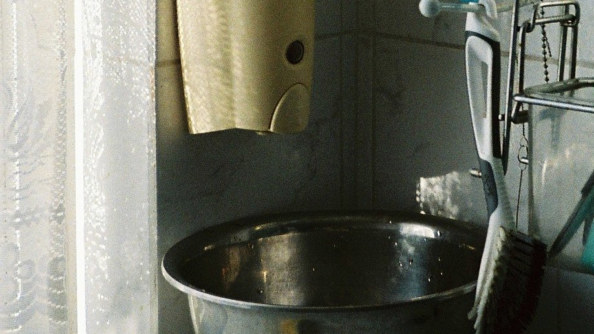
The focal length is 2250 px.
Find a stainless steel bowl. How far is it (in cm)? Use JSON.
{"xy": [330, 314], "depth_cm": 156.9}
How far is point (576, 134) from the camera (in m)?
1.744
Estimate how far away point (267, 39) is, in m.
1.724
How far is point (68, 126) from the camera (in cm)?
179.9
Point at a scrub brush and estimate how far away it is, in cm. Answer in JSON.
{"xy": [501, 235], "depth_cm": 161.0}
